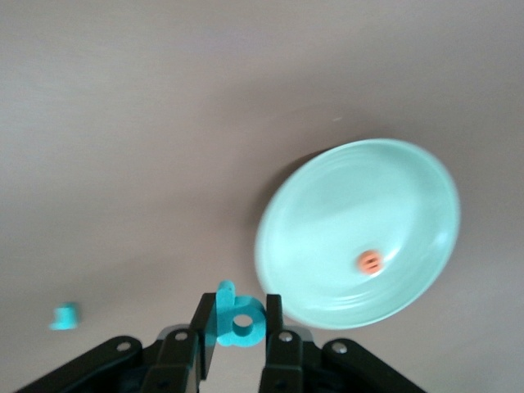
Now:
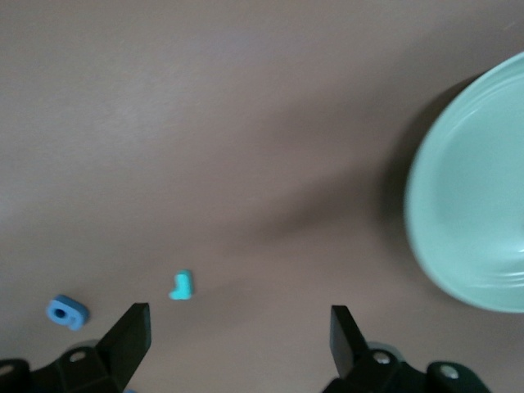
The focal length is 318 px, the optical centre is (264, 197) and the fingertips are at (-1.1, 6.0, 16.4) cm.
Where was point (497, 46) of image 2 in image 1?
[329, 133]
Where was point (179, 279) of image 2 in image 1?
[60, 312]
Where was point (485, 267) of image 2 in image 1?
[317, 292]
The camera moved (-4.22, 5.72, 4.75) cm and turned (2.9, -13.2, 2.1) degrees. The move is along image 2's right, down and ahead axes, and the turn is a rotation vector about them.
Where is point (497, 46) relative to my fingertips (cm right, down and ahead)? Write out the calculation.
Match in image 1: (329, 133)
Lens distortion: small
Without the rotation = (329, 133) rotated by (-2.9, 13.2, -2.1) degrees = (407, 141)
Shift in y = 141 - 46 = 95 px
Pixels from centre = 141 - 197 = -56 px
Depth = (focal length * move down - pixels from centre * move ahead) / shift = (318 * 5.72 - (-56) * 4.75) / 95 = (1818.96 - (-266)) / 95 = 2084.96 / 95 = 21.9 cm
Right of the camera: about 16.2 cm
Down from the camera: about -10.6 cm
Offset = (right, down, depth) - fingertips = (16.2, -10.6, 21.9) - (-1.1, 6.0, 16.4) = (17.3, -16.6, 5.5) cm
If I closed now, would that point be between the fingertips? no
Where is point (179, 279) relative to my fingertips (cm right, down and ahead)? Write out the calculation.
Match in image 1: (60, 312)
Lens distortion: small
Without the rotation = (60, 312) rotated by (-2.9, 13.2, -2.1) degrees = (153, 323)
Shift in y = 323 - 279 = 44 px
Pixels from centre = 323 - 197 = 126 px
Depth = (focal length * move down - pixels from centre * move ahead) / shift = (318 * 5.72 - 126 * 4.75) / 44 = (1818.96 - 598.5) / 44 = 1220.46 / 44 = 27.7 cm
Right of the camera = (x - centre x) * depth / focal length = (179 - 264) * 27.7 / 318 = -7.4 cm
Down from the camera = (y - centre y) * depth / focal length = (279 - 197) * 27.7 / 318 = 7.1 cm
Offset = (right, down, depth) - fingertips = (-7.4, 7.1, 27.7) - (-1.1, 6.0, 16.4) = (-6.3, 1.1, 11.3) cm
If I closed now, would that point be between the fingertips? no
